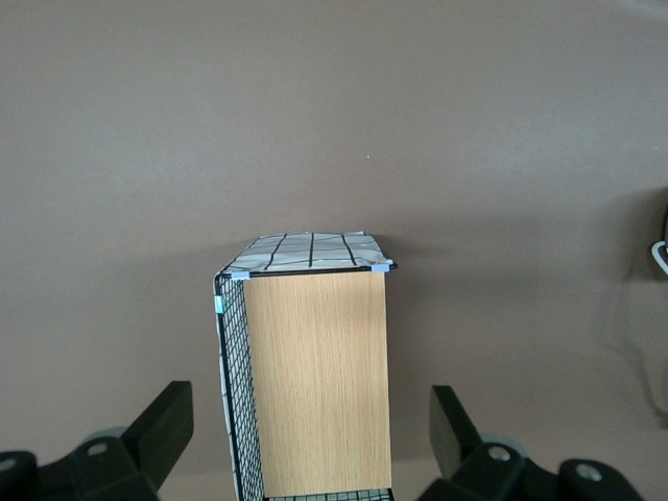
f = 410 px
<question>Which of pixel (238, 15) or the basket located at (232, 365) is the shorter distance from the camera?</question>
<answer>the basket located at (232, 365)</answer>
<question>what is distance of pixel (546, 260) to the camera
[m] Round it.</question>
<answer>0.58 meters</answer>
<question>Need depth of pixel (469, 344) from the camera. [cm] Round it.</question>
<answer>60 centimeters</answer>
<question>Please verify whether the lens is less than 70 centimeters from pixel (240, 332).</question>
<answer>yes</answer>
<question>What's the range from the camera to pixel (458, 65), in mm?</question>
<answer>539 millimeters</answer>
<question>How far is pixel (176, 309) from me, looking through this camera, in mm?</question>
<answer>579 millimeters</answer>
